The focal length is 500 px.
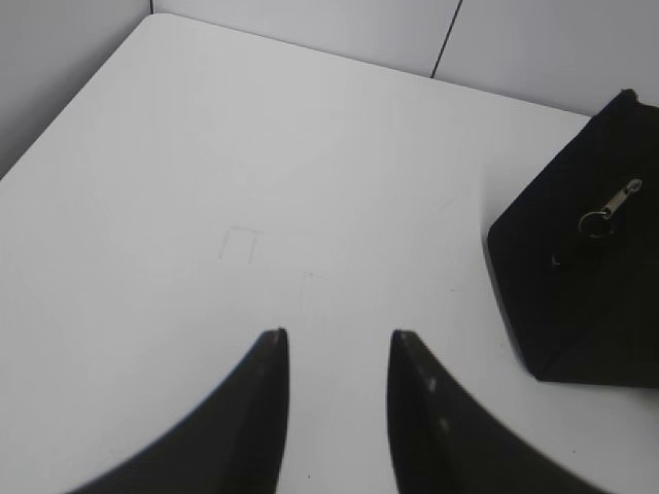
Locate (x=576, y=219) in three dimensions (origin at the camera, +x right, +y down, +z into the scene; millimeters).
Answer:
(181, -9, 379)

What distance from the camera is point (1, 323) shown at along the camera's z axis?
0.375 m

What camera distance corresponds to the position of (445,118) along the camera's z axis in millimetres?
660

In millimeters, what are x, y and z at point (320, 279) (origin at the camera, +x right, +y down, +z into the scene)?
(-10, 42, 451)

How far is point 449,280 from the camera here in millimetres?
472

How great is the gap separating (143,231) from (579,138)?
14.70 inches

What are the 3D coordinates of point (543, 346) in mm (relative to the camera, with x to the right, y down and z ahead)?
(166, 90, 400)

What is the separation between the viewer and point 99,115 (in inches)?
22.08

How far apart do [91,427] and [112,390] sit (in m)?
0.027

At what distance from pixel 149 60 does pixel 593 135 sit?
530mm

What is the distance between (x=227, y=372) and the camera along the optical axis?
378 mm

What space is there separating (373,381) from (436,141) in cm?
33.7

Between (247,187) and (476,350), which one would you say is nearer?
(476,350)

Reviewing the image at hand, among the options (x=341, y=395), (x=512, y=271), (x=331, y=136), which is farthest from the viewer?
(x=331, y=136)

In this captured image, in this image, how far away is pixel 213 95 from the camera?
2.036 ft

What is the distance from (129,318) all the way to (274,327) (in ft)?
0.369

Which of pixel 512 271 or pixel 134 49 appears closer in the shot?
pixel 512 271

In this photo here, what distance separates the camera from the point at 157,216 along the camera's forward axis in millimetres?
471

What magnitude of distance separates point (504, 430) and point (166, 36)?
73.4 cm

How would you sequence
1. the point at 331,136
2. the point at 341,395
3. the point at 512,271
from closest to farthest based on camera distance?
the point at 341,395
the point at 512,271
the point at 331,136

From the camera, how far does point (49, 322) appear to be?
0.383 metres

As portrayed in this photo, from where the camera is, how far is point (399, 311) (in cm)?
44.0

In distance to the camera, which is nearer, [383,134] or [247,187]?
[247,187]
